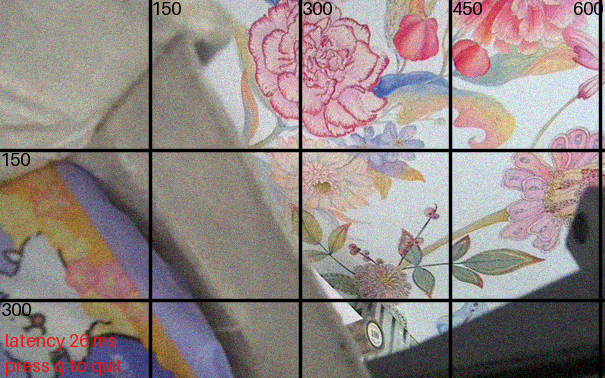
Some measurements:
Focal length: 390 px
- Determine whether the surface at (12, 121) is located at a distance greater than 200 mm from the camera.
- nope
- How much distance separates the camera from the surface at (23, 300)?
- Around 81 mm.
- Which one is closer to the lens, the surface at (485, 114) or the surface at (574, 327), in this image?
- The surface at (574, 327), it seems.
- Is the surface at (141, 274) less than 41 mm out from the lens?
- nope
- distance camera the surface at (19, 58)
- The depth is 75 mm.
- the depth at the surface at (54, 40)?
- It's 74 mm away.
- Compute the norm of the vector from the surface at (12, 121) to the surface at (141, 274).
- About 43 mm, straight-line.
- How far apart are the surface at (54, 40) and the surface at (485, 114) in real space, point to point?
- approx 429 mm
